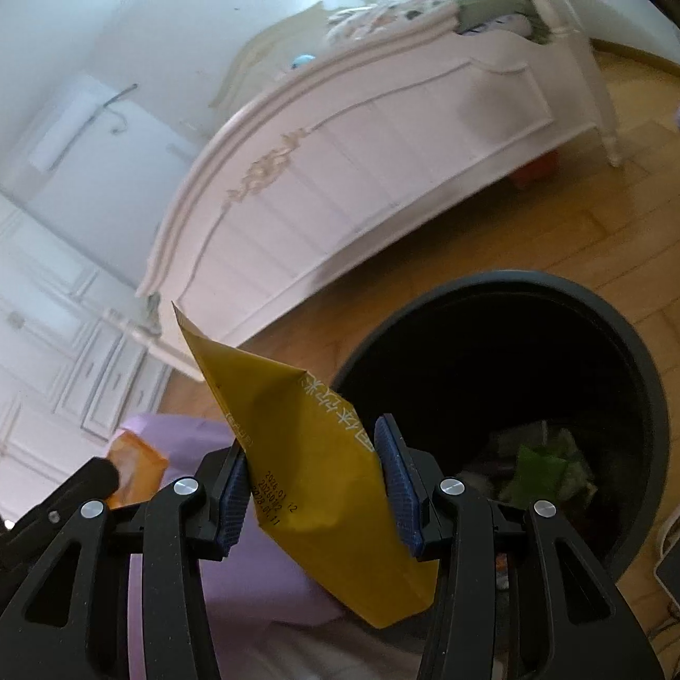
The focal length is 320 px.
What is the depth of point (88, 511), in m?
0.062
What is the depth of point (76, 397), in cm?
187.4
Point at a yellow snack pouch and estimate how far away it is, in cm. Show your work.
Pixel: (312, 471)
Edges: (252, 486), (363, 428)
Span in the image = sqrt((363 - 252)^2 + (486 - 428)^2) = 125 px
Real span ≈ 4.1 cm
Distance from the camera = focal length * real span / span in the image = 320 * 4.1 / 125 = 10.5 cm
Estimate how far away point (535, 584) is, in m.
0.044
